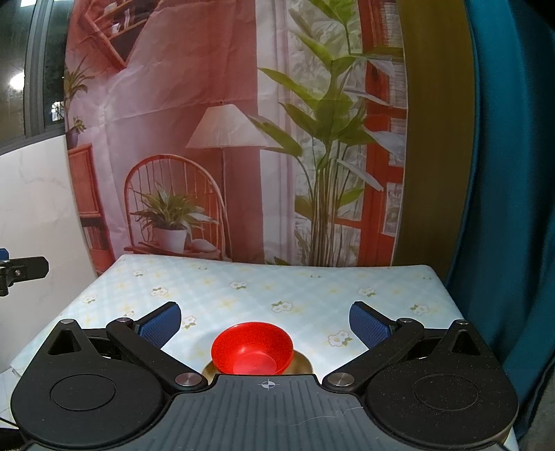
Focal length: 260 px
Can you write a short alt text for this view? A robot gripper's two dark fingers reach over a pale table with dishware, in front of a backdrop showing a room with plants.
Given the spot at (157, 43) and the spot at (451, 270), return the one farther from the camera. spot at (451, 270)
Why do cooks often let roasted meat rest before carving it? Resting helps the meat hold on to its juices when it is cut.
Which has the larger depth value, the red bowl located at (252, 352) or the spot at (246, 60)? spot at (246, 60)
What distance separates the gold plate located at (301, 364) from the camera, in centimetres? 35.4
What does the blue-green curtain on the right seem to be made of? It seems to be made of fabric.
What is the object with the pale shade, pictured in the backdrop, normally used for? Lighting a room
